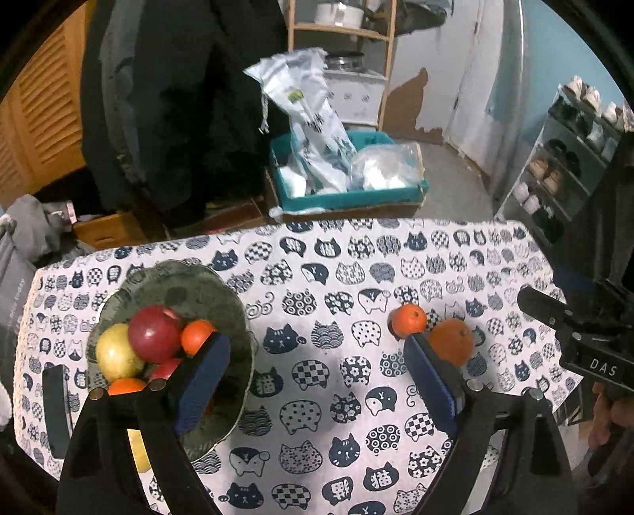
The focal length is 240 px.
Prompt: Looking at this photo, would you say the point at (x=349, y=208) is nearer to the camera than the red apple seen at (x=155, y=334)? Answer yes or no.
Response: No

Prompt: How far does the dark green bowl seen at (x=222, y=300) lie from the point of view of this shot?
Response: 27.2 centimeters

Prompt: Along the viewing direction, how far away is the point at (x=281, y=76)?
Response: 35.1 centimeters

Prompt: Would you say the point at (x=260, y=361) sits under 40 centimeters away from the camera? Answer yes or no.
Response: Yes

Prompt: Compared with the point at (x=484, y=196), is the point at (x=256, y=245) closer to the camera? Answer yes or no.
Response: Yes

